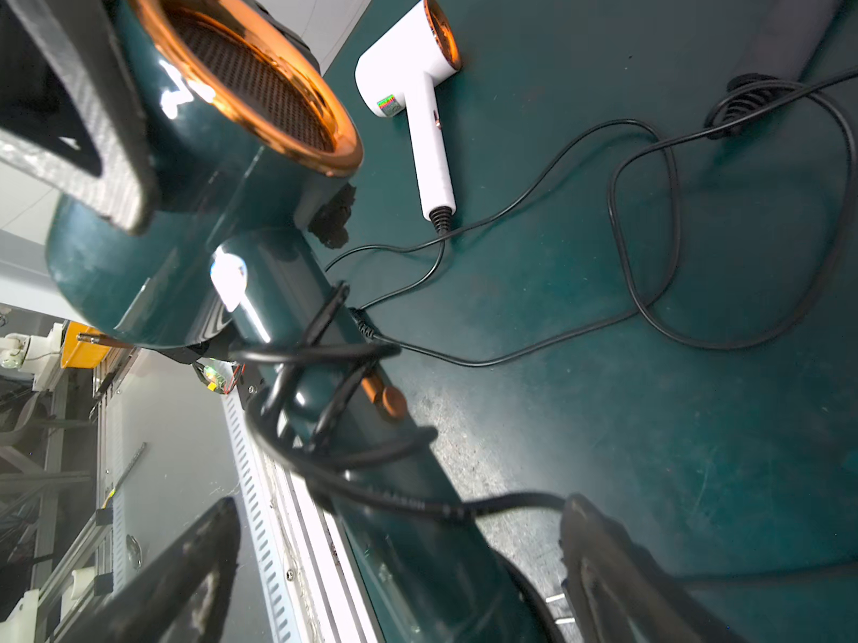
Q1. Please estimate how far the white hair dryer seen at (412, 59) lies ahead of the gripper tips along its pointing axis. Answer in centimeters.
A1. About 42.1 cm.

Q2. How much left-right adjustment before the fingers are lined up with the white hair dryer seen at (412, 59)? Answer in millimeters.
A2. Looks like 15 mm to the right.

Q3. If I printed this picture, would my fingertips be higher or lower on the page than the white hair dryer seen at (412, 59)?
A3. In the picture, the fingertips appear lower than the white hair dryer seen at (412, 59).

